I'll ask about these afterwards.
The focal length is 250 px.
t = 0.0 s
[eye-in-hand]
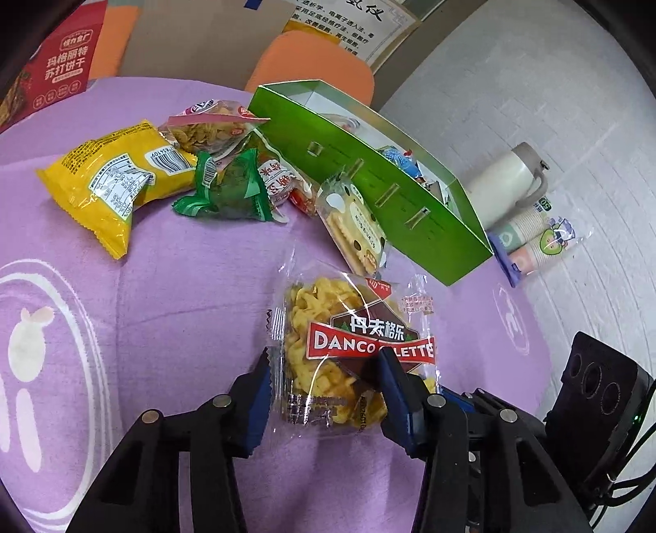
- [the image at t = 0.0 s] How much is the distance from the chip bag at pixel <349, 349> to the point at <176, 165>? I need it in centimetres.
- 14.3 cm
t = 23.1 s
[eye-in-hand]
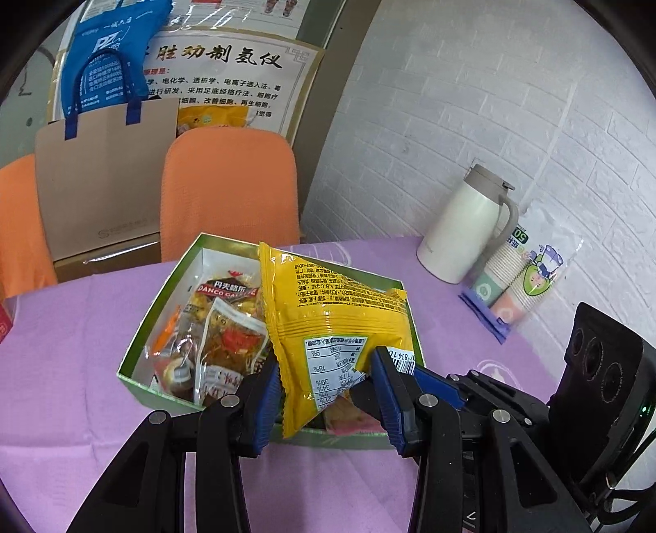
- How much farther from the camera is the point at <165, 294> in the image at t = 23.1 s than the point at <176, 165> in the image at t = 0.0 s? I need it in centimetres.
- 9.3 cm
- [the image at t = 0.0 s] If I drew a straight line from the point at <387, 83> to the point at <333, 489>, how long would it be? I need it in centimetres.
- 119.7 cm
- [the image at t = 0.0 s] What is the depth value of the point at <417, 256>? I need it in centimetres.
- 24.3 cm
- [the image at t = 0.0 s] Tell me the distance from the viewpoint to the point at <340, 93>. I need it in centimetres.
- 28.8 cm
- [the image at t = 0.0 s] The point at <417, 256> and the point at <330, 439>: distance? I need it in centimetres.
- 19.1 cm
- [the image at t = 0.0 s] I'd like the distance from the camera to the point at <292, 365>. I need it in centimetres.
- 10.3 cm
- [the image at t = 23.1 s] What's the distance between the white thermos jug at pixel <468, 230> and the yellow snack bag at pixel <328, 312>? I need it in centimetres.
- 43.0 cm
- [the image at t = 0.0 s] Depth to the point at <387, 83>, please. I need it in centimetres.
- 77.7 cm
